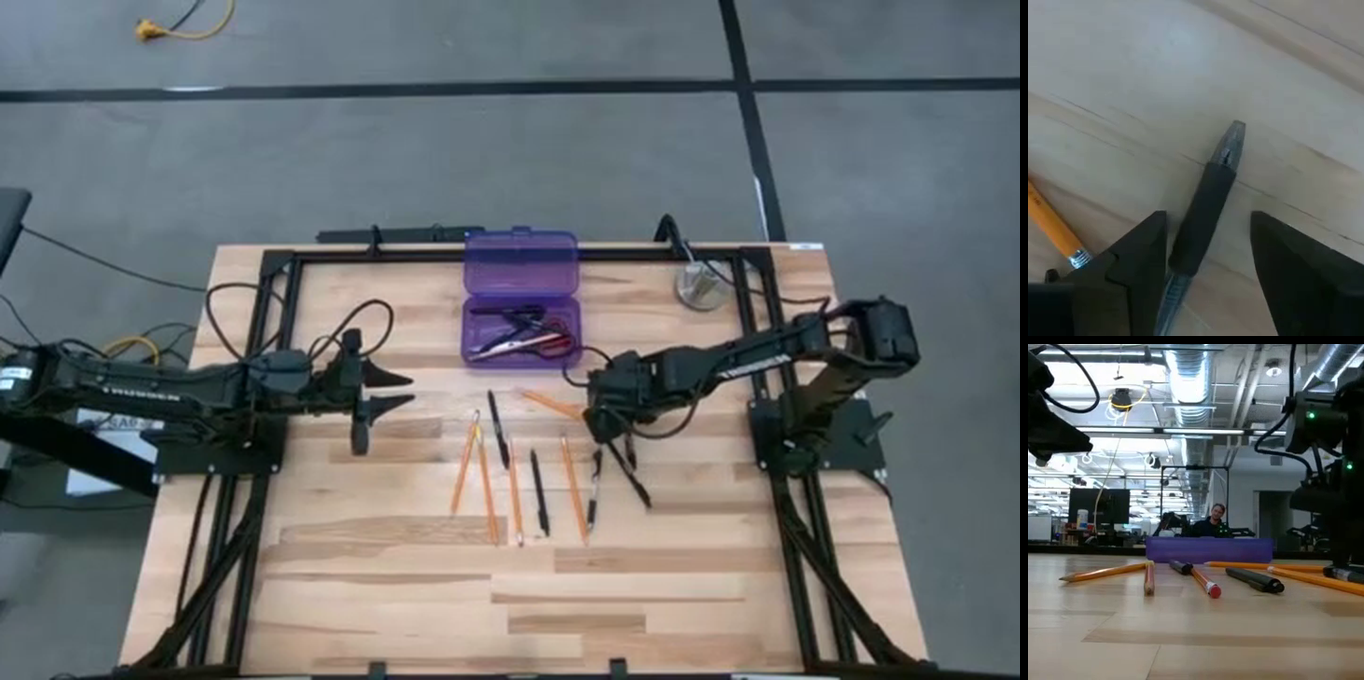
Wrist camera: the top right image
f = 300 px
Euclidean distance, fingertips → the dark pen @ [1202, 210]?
10 mm.

